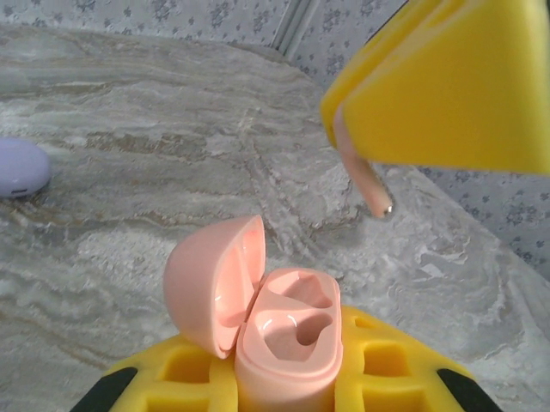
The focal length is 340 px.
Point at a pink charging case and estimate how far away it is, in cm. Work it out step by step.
Location: (279, 319)
Edge pixels: (169, 313), (340, 313)
Apparent span = 340 − 169 = 171 px
Real span ≈ 3.7 cm
Depth = focal length × real span / apparent span = 340 × 3.7 / 171 = 7.4 cm
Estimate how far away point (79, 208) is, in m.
0.25
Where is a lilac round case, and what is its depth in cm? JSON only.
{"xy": [26, 171], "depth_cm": 23.2}
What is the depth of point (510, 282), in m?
0.47
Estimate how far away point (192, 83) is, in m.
0.46
